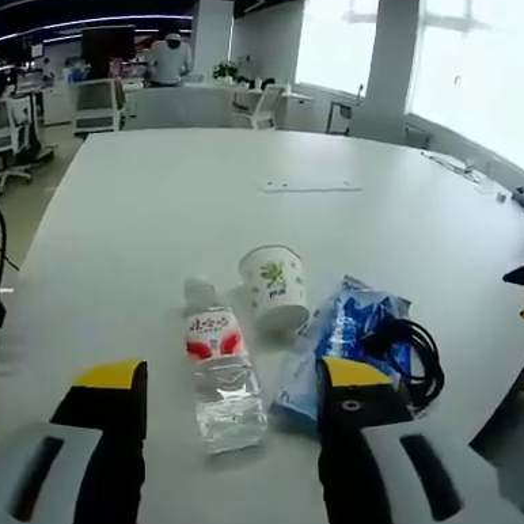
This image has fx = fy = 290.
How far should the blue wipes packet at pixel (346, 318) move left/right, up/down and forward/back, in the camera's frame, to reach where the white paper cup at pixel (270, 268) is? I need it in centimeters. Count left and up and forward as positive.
8.5, 5.7, 0.7
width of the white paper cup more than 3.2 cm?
Yep.
